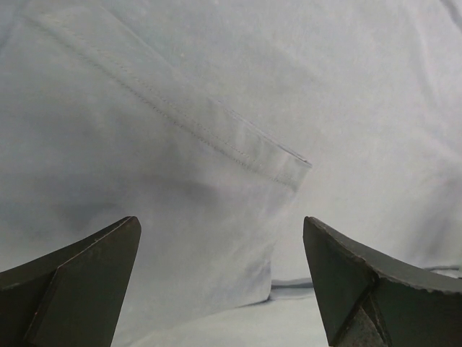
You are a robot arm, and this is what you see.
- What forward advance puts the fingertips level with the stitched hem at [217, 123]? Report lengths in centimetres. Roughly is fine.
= 6
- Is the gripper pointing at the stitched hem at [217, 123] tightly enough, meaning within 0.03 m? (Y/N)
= Y
